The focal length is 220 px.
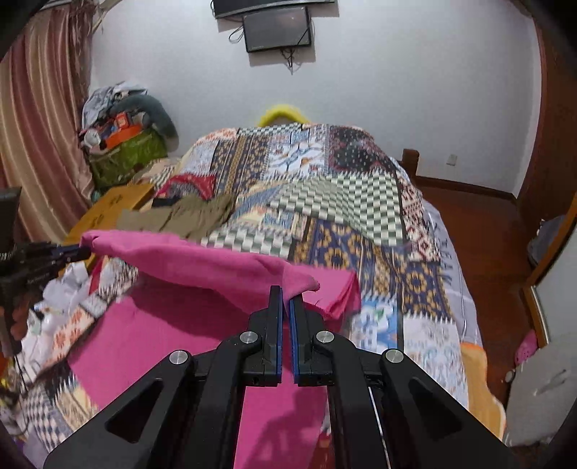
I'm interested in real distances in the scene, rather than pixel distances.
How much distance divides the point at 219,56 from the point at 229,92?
28.5 cm

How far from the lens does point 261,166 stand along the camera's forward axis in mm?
656

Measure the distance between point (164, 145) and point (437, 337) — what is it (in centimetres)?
201.1

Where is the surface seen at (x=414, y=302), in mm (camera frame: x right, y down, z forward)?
(202, 97, 289)

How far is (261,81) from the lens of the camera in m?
1.178

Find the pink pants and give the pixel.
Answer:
(173, 325)

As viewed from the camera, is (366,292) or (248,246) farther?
(248,246)

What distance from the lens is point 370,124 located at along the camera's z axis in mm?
1256

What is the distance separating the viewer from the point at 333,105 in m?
1.220

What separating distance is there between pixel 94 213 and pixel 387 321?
3.448 feet

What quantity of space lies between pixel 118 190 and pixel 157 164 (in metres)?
0.274

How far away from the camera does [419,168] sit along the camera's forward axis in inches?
54.46

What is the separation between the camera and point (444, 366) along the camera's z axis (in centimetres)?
18.6

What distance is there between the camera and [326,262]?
1.119 ft

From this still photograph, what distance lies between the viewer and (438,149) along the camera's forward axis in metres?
1.234

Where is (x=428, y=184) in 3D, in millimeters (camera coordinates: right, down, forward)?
(1142, -425, 1440)

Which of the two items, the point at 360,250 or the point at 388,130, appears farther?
the point at 388,130

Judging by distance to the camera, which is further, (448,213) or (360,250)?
(448,213)
